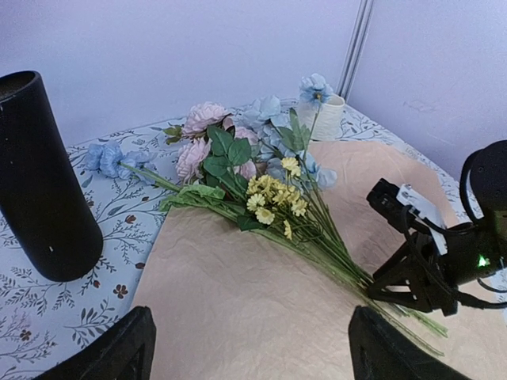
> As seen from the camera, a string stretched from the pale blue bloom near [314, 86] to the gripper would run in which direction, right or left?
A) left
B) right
A)
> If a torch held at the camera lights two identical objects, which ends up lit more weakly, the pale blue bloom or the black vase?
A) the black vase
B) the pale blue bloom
B)
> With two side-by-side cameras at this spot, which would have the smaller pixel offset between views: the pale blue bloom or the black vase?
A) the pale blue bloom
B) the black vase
A)
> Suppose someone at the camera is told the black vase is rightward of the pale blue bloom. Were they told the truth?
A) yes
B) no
B)
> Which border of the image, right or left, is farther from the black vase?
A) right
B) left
A)
